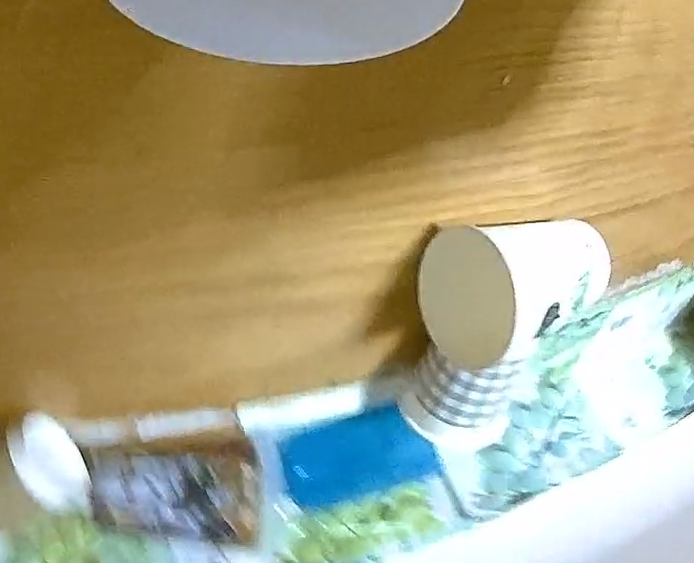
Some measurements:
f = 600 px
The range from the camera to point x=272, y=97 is 0.21 m.
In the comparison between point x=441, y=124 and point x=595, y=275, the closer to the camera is point x=441, y=124.
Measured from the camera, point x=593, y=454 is 0.48 m away.
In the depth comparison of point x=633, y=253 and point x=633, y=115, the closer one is point x=633, y=115.
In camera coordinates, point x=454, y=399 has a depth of 0.35 m.
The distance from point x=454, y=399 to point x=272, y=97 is 0.21 m.
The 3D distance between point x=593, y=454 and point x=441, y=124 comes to 0.37 m.
